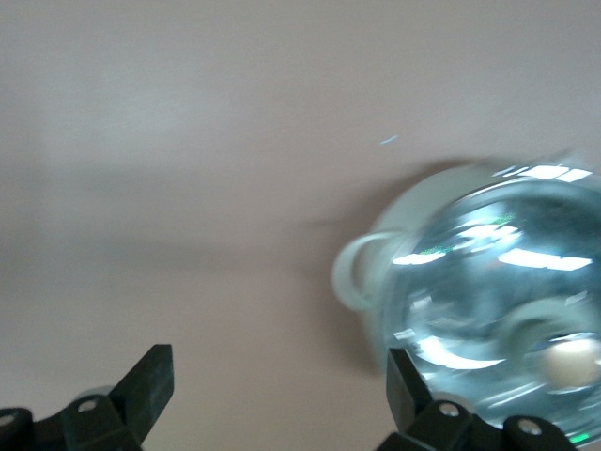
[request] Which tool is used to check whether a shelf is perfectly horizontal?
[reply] A spirit level
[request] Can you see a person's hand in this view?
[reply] No, none in view.
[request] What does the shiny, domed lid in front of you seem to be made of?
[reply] It seems to be made of clear glass.
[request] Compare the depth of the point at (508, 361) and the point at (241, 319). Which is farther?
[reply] The point at (241, 319).
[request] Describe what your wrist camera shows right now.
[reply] A pale, rounded pot with a loop handle and a shiny see-through lid sits on the right side of a plain, light-coloured surface. My two black gripper fingers reach in from the bottom edge, and the rest of the surface looks mostly empty. The picture is a little blurry, with bright reflections on the lid.
